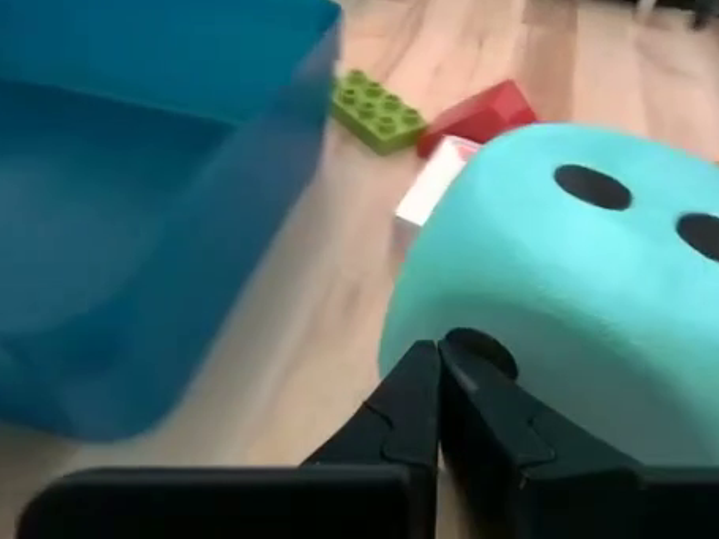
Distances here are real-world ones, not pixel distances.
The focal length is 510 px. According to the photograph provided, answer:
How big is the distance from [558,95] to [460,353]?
27.1 centimetres

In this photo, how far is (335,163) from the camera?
251mm

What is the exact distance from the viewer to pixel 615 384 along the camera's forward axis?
0.284 feet

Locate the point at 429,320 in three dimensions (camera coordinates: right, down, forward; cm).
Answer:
(1.5, 1.1, 10.7)

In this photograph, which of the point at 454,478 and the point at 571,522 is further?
the point at 454,478

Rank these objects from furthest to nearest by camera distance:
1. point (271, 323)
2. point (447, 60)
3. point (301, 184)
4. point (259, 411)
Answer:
1. point (447, 60)
2. point (301, 184)
3. point (271, 323)
4. point (259, 411)

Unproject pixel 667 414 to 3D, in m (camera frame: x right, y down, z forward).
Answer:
(0.054, 0.025, 0.085)

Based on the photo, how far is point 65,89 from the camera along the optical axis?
28.4cm

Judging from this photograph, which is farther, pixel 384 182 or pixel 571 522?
pixel 384 182

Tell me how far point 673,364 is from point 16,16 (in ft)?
1.06

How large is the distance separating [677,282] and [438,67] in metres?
0.27

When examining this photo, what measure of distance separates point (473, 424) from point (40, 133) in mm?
265

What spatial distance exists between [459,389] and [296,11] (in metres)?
0.20

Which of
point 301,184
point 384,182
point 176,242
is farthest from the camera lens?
point 384,182

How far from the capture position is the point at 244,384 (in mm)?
167

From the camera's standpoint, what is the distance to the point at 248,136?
148mm

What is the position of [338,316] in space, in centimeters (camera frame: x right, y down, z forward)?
(-0.7, 1.7, 18.7)

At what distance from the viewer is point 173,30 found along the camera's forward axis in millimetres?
245

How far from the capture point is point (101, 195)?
0.23 m

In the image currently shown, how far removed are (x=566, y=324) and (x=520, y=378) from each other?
1.4 centimetres

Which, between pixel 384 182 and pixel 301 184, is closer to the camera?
pixel 301 184

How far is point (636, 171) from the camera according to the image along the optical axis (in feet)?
0.38

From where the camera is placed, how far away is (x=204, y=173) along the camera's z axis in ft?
0.42
